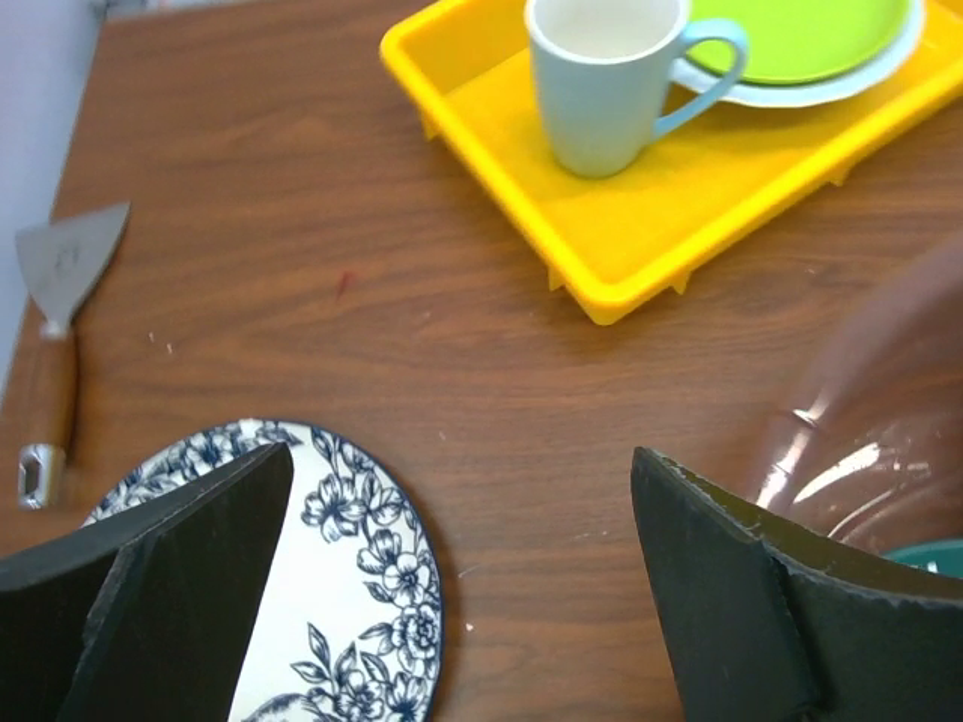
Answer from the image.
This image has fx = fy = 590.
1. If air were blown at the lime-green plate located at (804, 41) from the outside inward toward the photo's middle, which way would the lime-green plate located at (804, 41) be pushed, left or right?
Left.
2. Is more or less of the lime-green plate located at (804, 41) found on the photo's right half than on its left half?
More.
